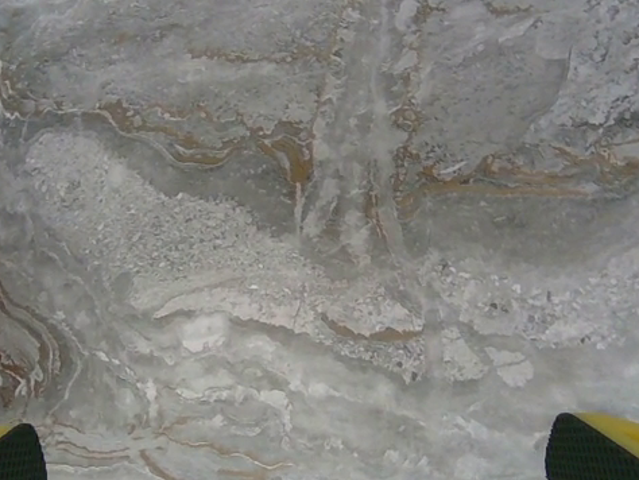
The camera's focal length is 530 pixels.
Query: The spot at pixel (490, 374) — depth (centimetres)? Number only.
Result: 19.1
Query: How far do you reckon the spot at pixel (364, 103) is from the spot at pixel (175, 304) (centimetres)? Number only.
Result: 12.1
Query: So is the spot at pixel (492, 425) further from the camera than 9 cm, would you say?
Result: Yes.
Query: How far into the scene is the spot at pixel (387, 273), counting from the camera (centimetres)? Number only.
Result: 20.8
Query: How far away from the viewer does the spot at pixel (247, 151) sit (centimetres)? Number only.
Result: 23.6
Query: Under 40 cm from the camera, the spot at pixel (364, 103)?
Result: Yes.
